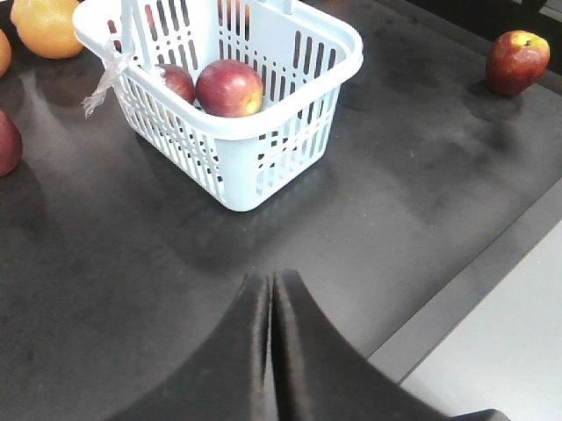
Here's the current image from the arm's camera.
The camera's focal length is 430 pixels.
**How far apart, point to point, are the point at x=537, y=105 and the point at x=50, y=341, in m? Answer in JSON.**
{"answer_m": 0.637}

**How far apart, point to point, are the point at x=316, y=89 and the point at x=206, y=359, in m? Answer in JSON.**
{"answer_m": 0.334}

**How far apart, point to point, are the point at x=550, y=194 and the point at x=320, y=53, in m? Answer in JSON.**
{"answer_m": 0.312}

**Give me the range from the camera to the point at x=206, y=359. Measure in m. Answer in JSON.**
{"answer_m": 0.075}

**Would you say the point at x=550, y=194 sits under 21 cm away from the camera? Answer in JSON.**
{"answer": false}

